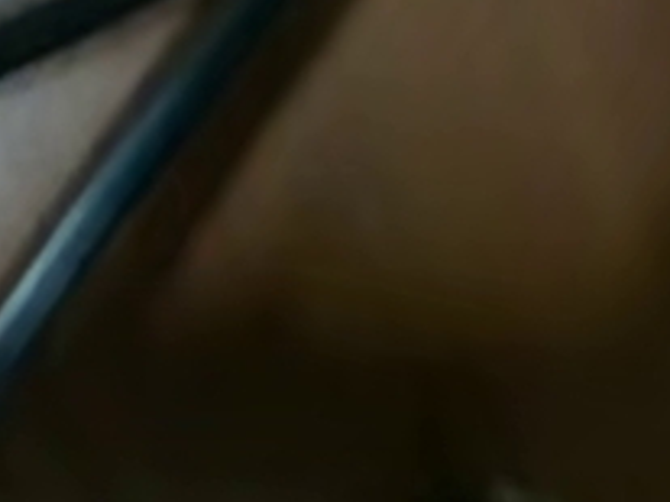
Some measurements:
Tell me the distance from the viewpoint to the spot at x=406, y=102.
Answer: 86 millimeters
From this vantage point, how far off is the spot at x=422, y=328?
Answer: 94 millimeters
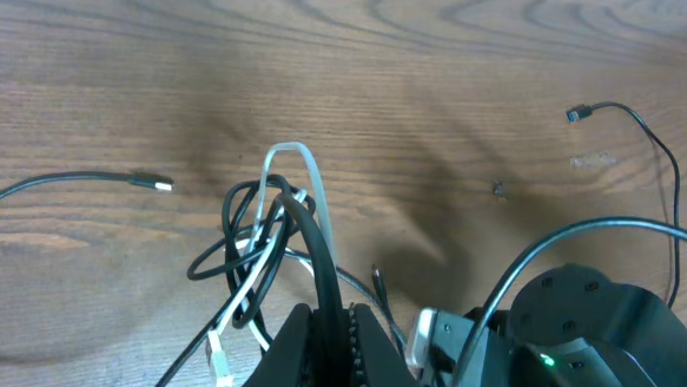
Tell me the distance from the viewpoint to the spot at x=358, y=251.
Answer: 383 millimeters
From this vantage point, how far off is the spot at x=377, y=177?
Answer: 406 millimeters
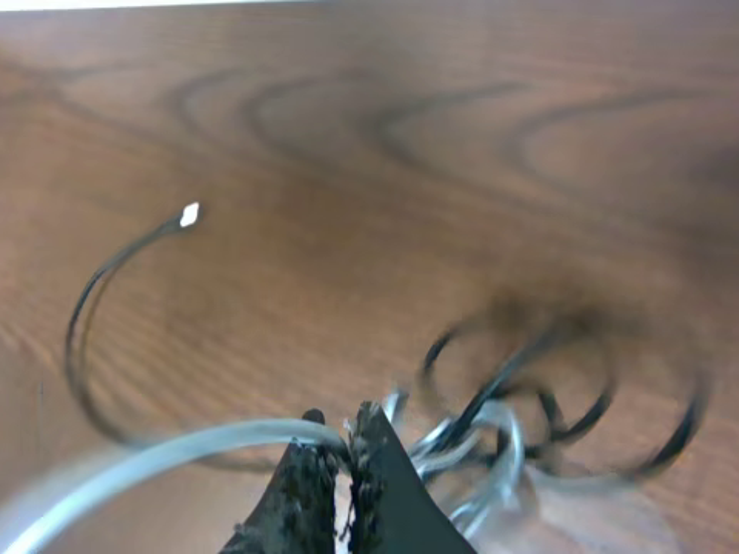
Tell me the distance from the viewpoint to the spot at x=390, y=51.
Answer: 352 millimeters
From this vantage point, how far off is the spot at x=207, y=299?
Answer: 354 millimeters
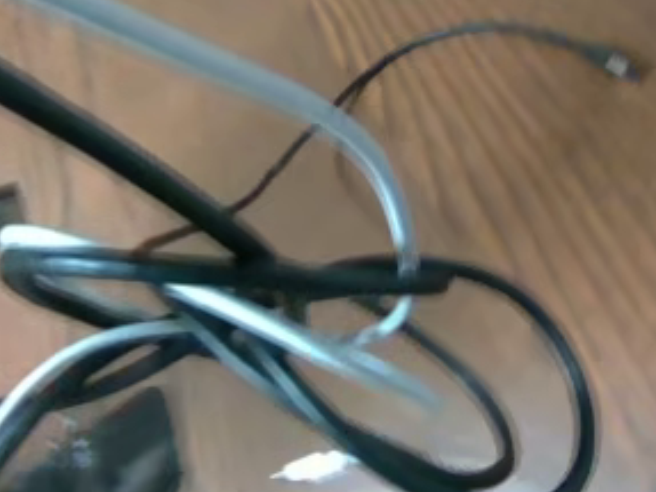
Tell me the distance from the viewpoint to the spot at x=620, y=474.
Answer: 283 millimeters
From this vantage point, how far off is the spot at x=435, y=241?
Answer: 375 millimeters
